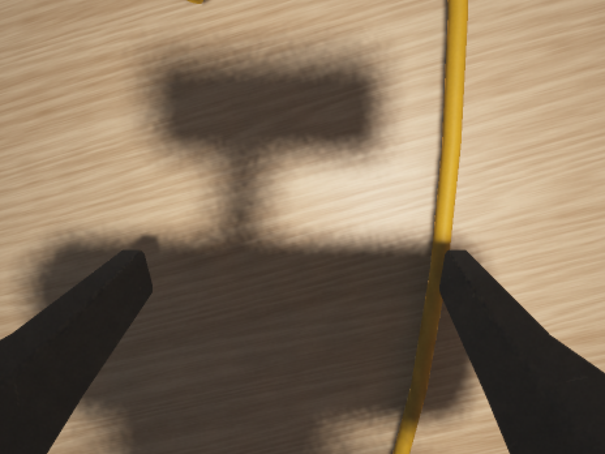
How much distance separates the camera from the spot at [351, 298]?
~13.5 cm

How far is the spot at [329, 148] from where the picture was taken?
~12.6 cm

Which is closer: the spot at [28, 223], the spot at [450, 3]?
the spot at [450, 3]

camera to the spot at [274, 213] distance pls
~13.2 cm

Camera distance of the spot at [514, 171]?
~12.1 cm

